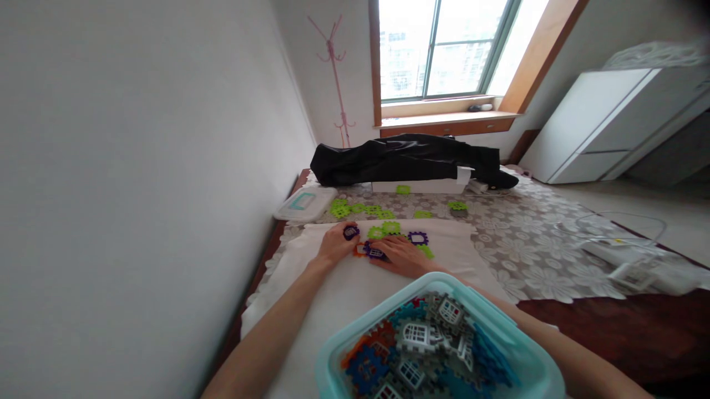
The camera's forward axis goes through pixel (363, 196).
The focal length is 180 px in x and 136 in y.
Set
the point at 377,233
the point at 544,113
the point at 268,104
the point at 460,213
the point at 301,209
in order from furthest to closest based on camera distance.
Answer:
the point at 544,113 → the point at 268,104 → the point at 301,209 → the point at 460,213 → the point at 377,233

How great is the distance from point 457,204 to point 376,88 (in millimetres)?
1542

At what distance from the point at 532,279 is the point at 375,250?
1.163 ft

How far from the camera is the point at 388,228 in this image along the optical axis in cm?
52.4

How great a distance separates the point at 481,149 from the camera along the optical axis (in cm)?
61.1

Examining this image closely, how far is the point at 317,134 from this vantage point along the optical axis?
1611 millimetres

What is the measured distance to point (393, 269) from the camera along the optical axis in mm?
412

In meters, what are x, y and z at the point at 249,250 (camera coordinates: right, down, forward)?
(-0.308, 0.193, 0.473)

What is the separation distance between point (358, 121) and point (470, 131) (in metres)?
1.241

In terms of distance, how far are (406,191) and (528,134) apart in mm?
2466

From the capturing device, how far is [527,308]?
0.343 meters

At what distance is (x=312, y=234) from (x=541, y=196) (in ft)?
2.734

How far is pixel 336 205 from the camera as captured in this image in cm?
66.0

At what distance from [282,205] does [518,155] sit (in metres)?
2.956

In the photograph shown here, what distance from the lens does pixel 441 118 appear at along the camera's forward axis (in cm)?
203.4

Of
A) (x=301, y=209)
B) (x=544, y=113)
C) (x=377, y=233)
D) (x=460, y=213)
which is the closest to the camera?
(x=377, y=233)

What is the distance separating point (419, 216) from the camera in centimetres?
58.5

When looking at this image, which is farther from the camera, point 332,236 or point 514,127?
point 514,127

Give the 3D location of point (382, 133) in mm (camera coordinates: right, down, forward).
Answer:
(200, -893, 1865)

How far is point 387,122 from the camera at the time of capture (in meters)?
1.912

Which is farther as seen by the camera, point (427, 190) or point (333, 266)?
point (427, 190)

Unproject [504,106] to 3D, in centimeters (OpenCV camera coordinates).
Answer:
(163.7, -139.8, 204.6)

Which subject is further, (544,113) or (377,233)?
(544,113)
